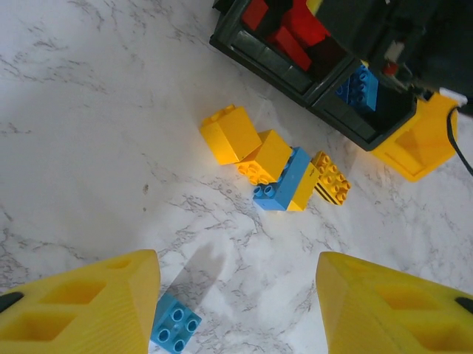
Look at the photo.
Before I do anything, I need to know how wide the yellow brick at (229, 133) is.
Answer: 42mm
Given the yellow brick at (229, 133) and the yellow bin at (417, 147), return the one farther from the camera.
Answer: the yellow bin
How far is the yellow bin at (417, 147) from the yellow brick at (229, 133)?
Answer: 335mm
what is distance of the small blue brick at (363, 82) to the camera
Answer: 366mm
